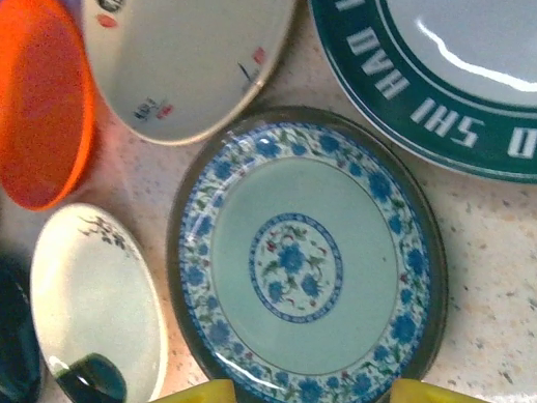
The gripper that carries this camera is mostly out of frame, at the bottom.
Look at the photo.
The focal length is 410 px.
- lateral and vertical gripper move to the orange plate seen at (x=36, y=94): Left 20 centimeters / up 4 centimeters.
- axial distance tip to the orange plate seen at (x=36, y=94): 25 centimeters.
- TCP to the teal-patterned plate seen at (x=308, y=258) along tool axis: 10 centimeters.
